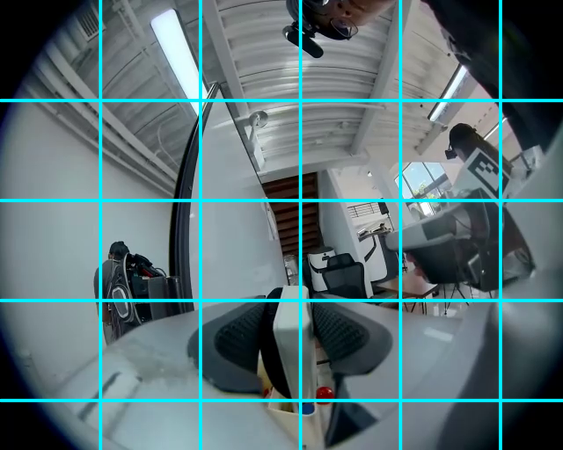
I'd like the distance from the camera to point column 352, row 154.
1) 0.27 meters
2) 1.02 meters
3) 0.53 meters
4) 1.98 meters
4
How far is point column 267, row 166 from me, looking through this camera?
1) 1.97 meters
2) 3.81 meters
1
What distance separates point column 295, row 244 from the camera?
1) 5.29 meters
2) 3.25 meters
2
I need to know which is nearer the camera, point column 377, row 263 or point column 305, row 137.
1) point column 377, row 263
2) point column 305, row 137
2
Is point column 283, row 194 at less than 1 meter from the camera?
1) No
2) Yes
1
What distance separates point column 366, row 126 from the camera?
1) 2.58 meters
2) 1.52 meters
2
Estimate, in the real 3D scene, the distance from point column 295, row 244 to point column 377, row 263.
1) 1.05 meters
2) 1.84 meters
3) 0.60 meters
2
